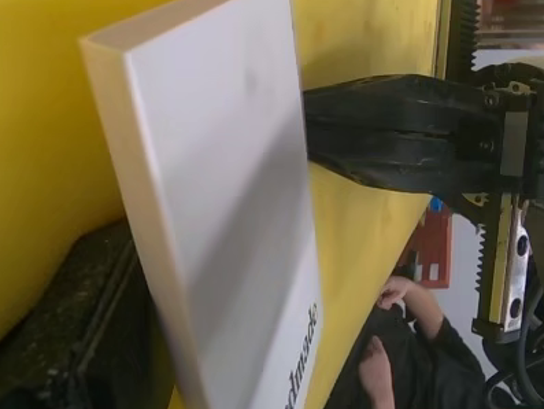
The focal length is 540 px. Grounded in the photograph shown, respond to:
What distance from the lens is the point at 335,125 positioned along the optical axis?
124mm

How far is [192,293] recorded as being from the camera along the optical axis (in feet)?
0.22

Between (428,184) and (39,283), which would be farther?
(428,184)

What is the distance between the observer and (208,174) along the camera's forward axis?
69mm

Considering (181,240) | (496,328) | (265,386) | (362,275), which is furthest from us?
(362,275)

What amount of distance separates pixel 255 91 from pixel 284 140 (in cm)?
1.6

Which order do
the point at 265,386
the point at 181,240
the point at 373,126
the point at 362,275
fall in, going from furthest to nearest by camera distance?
the point at 362,275 > the point at 373,126 > the point at 265,386 > the point at 181,240

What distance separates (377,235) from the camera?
0.767ft

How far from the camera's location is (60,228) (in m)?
0.07

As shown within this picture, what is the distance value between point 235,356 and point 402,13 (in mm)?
199

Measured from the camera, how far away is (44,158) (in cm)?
7.0

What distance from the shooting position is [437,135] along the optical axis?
0.459ft

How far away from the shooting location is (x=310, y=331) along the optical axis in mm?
125

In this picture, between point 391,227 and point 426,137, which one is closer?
point 426,137

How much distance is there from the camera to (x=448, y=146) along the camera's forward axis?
145 mm

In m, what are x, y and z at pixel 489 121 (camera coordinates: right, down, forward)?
(0.062, -0.023, 0.150)

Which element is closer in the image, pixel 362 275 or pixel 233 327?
pixel 233 327

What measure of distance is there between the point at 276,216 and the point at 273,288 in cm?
1.3

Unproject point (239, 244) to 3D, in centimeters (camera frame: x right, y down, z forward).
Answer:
(-0.5, 0.6, 7.9)

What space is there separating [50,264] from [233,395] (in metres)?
0.03

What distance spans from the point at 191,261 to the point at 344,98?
0.07 m

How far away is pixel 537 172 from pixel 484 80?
4.1 centimetres

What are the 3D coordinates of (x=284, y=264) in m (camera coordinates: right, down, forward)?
(0.002, 0.011, 0.102)
